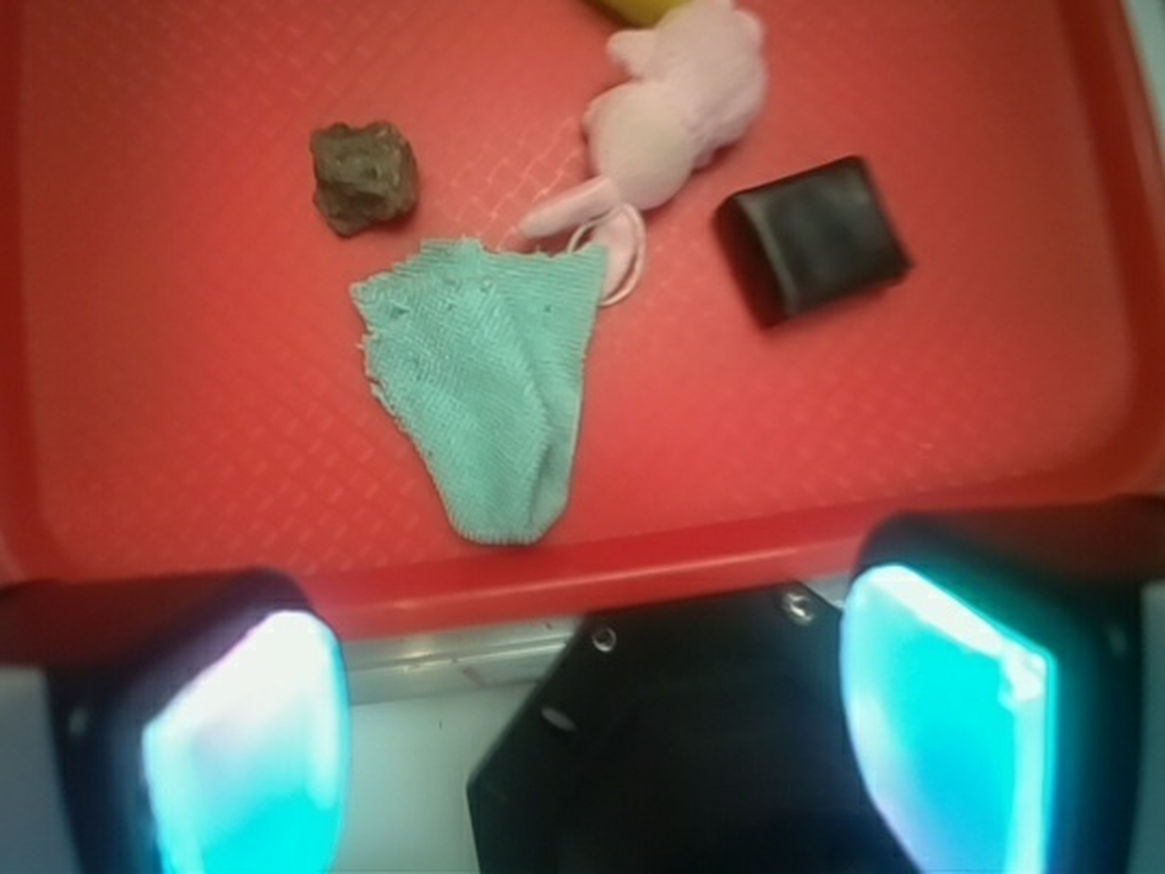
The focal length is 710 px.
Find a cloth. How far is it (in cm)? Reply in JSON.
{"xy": [474, 345], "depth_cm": 20.5}
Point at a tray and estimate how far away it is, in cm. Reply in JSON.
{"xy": [188, 3], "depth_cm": 22.8}
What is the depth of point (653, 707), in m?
0.196
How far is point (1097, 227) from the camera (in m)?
0.242
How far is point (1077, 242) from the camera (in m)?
0.241
